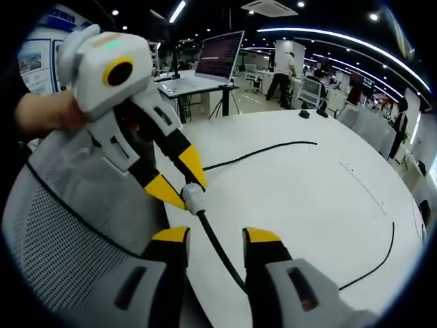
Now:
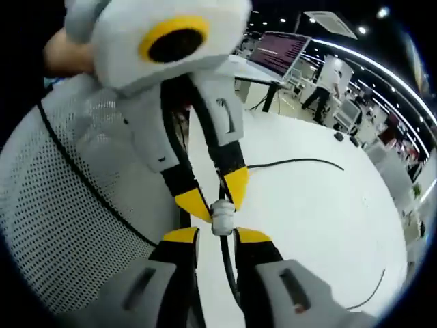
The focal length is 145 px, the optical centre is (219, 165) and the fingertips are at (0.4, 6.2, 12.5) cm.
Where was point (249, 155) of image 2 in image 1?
[214, 158]
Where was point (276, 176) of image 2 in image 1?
[248, 168]
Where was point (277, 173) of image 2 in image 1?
[248, 166]
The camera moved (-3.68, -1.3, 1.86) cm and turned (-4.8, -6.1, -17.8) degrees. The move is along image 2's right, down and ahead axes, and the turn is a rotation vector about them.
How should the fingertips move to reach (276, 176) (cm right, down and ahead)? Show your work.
In image 1: (248, 168)
Lens distortion: too large to triangulate
Depth by eye ≈ 32.1 cm
Right of the camera ≈ 13.4 cm
Down from the camera ≈ 2.5 cm
Offset = (right, down, depth) − fingertips = (13.4, 2.5, 32.1) − (0.4, 6.2, 12.5) = (13.0, -3.7, 19.6) cm
Is that point where the fingertips would close? no
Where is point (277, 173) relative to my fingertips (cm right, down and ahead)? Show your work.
In image 1: (248, 166)
Lens distortion: too large to triangulate
Depth by eye ≈ 32.8 cm
Right of the camera ≈ 14.1 cm
Down from the camera ≈ 1.9 cm
Offset = (right, down, depth) − fingertips = (14.1, 1.9, 32.8) − (0.4, 6.2, 12.5) = (13.7, -4.3, 20.3) cm
Is that point where the fingertips would close? no
